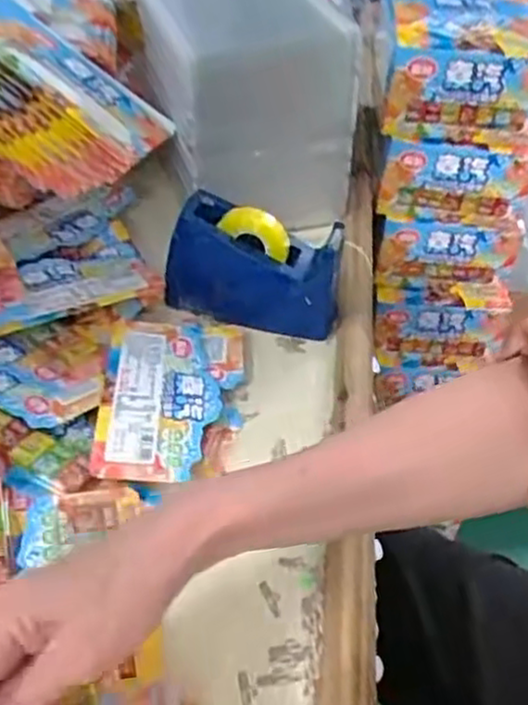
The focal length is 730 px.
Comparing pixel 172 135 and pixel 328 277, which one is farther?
pixel 172 135

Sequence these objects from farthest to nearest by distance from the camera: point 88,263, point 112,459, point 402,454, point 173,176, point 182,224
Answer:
point 173,176
point 88,263
point 182,224
point 112,459
point 402,454

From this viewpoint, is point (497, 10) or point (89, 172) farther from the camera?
point (497, 10)

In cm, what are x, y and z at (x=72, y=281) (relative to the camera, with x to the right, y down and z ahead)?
(-14.9, -5.5, 58.0)

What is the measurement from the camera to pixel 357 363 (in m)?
0.550

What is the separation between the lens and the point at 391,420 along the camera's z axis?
367mm

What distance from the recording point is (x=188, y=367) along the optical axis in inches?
21.12

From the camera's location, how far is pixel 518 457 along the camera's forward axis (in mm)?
363

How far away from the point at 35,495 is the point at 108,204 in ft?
1.036

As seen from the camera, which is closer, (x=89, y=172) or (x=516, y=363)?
(x=516, y=363)

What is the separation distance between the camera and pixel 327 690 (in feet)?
1.225

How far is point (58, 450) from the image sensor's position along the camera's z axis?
468 mm

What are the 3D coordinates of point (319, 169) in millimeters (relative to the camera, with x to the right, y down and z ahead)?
(50, -166, 663)

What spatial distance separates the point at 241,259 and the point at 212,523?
0.275 meters

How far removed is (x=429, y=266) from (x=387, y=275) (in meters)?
0.046

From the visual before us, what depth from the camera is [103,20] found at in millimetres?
683

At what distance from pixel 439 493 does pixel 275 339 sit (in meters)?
0.248

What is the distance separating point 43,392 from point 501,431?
0.301m

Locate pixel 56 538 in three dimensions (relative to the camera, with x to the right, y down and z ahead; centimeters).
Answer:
(-11.9, 10.7, 42.7)

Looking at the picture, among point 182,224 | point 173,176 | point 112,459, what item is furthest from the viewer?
point 173,176

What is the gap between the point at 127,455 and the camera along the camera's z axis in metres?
0.468

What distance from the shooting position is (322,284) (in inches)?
22.04

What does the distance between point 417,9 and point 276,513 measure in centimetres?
56.4
